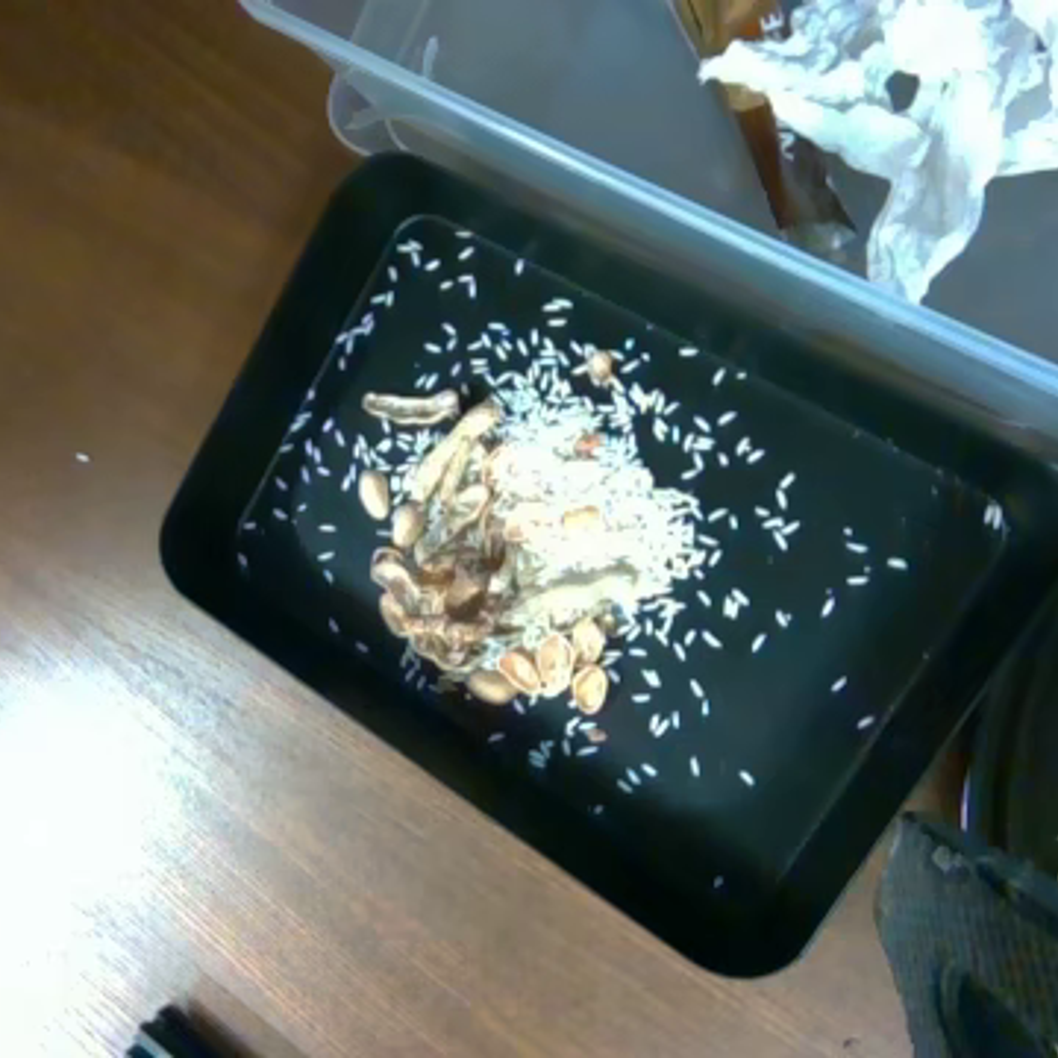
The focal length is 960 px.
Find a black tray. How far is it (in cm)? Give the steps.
Pixel: (721, 850)
Edges: (270, 315), (933, 757)
Apparent size = √((933 − 270)² + (757 − 315)²) = 797 px
Physical size ≈ 28.3 cm
Depth = focal length × physical size / apparent size = 960 × 28.3 / 797 = 34.1 cm
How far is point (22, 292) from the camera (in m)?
0.456
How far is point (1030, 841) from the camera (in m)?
0.307
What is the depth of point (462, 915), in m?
0.374
